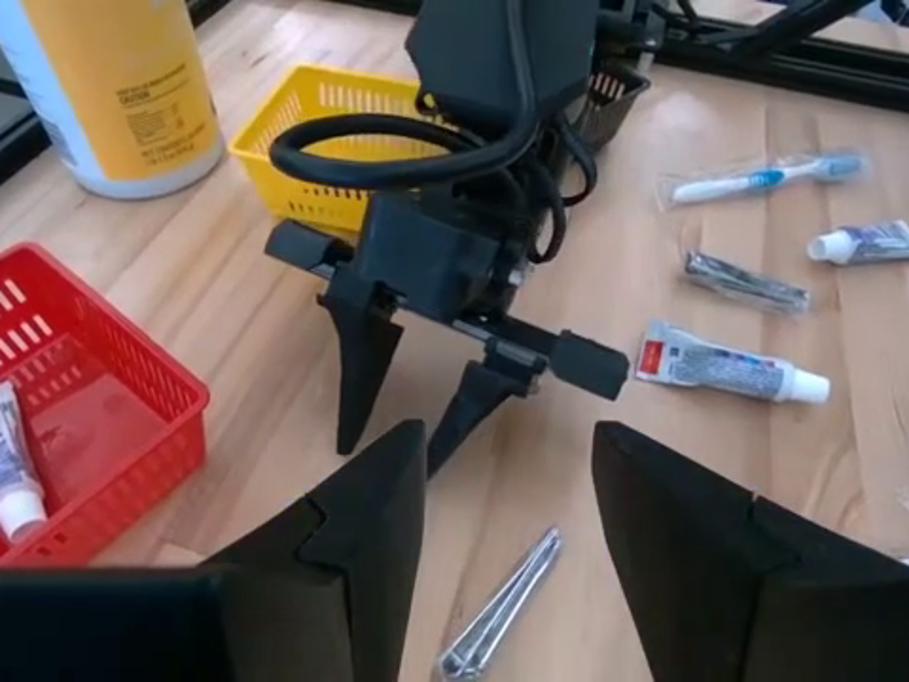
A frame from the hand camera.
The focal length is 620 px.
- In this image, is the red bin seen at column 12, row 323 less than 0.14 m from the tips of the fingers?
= No
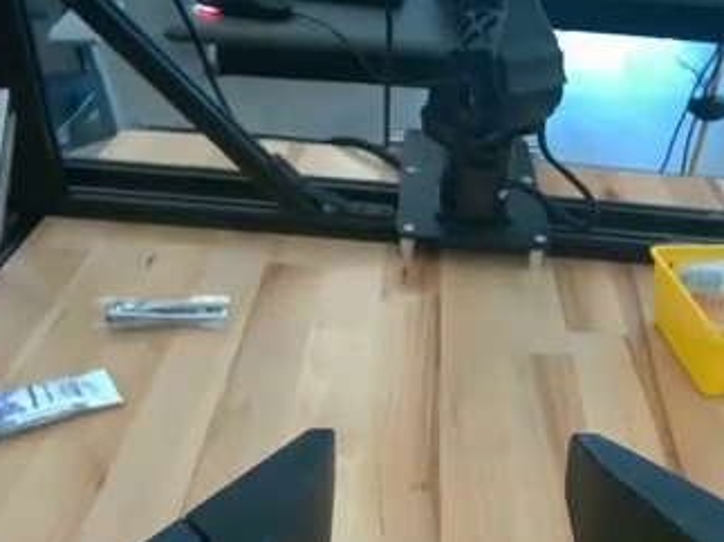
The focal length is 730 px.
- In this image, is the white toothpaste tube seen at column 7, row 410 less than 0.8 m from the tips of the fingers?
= Yes
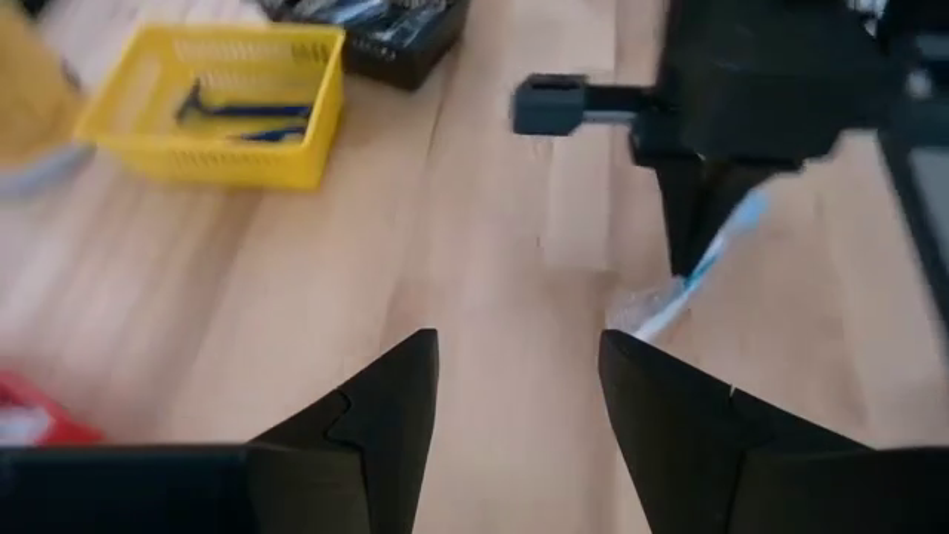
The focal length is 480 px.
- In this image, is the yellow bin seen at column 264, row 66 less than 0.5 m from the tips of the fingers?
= Yes
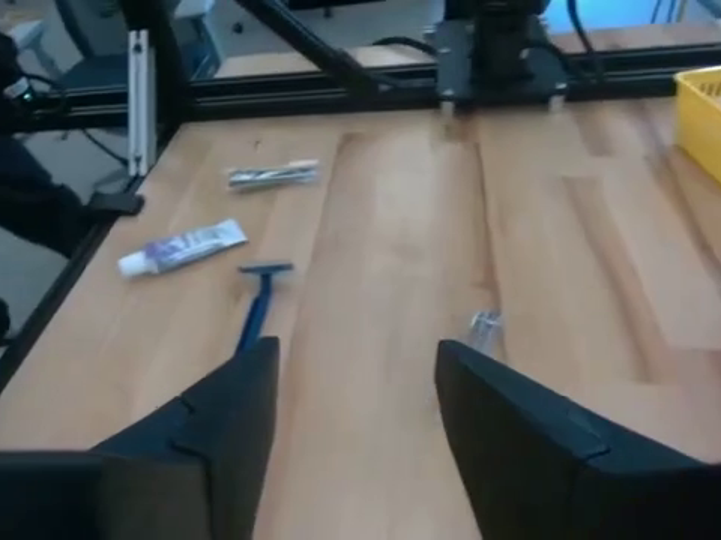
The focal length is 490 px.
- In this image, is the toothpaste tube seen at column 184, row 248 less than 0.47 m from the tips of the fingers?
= Yes
